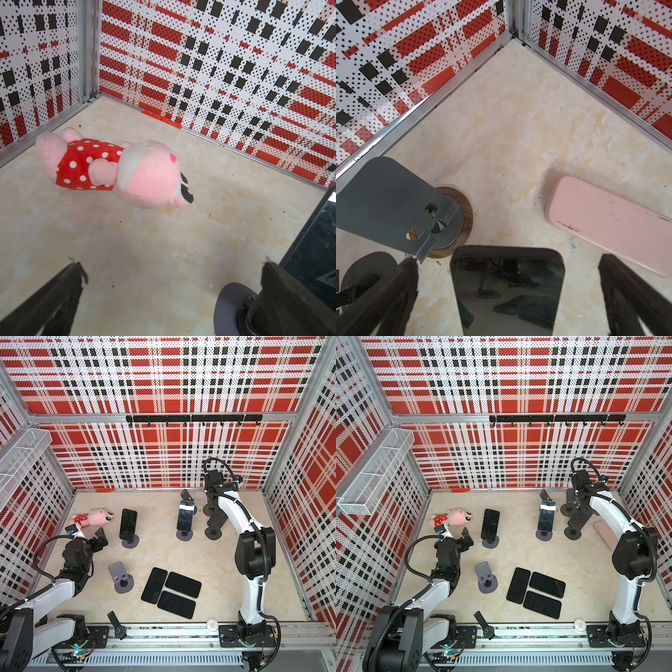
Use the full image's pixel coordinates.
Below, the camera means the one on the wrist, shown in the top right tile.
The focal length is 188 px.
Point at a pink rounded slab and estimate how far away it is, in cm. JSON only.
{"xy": [615, 227], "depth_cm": 23.8}
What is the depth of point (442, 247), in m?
0.260
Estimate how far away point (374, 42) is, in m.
0.266
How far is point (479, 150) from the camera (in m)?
0.309
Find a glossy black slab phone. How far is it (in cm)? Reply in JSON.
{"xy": [507, 290], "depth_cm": 12.1}
